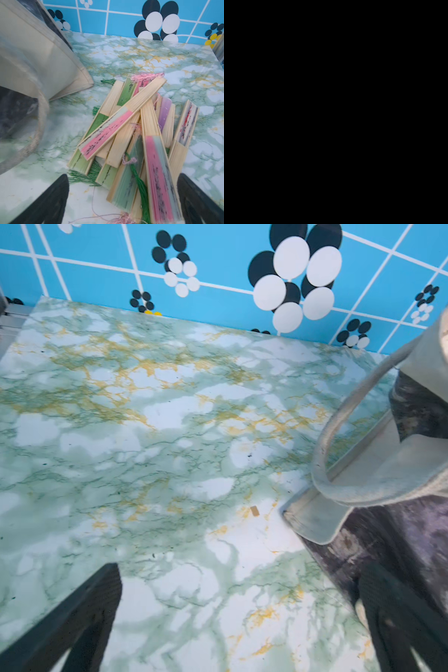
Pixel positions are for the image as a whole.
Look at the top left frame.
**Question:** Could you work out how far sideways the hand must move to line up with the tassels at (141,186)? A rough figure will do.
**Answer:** 3 centimeters to the right

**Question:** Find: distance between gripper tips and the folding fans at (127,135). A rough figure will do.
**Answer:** roughly 13 centimeters

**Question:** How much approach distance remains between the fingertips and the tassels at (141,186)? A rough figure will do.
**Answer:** roughly 5 centimeters

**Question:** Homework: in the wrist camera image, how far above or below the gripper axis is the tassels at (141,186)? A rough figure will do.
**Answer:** 8 centimeters down

